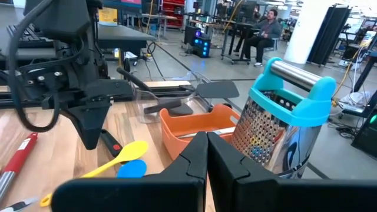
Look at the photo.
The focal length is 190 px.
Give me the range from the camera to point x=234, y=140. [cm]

38.5 cm

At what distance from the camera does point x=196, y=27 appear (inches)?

186.8 in

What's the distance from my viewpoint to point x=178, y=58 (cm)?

447.3 cm

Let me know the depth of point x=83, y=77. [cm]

26.7 cm

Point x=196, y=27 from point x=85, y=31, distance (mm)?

4868 mm

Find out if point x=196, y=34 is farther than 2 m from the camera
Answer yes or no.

Yes

